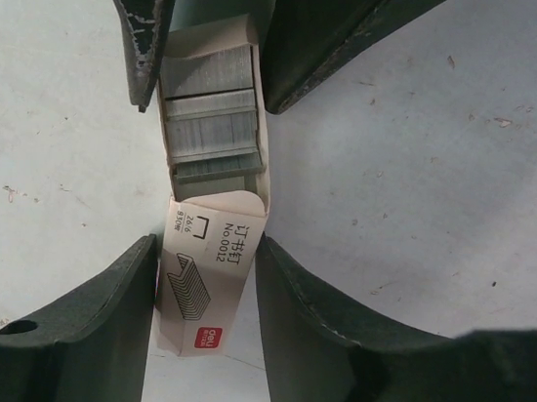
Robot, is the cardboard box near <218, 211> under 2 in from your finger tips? yes
